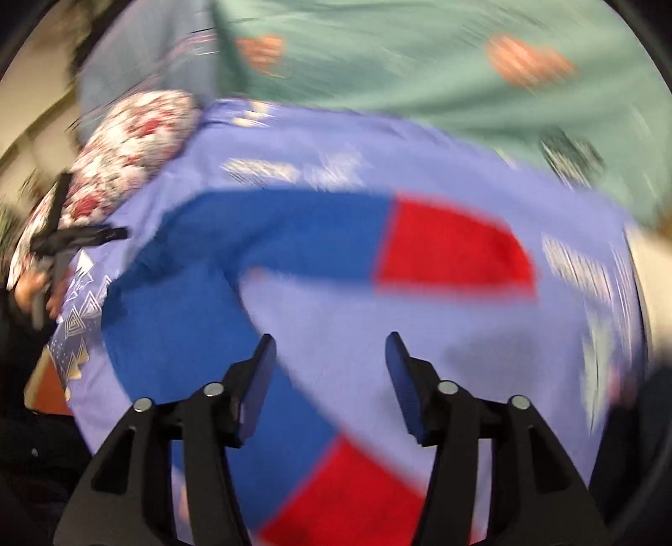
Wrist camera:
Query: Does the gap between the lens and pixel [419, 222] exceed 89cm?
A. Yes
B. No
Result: B
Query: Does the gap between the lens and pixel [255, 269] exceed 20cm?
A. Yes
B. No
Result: A
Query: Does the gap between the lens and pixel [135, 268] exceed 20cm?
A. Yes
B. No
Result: A
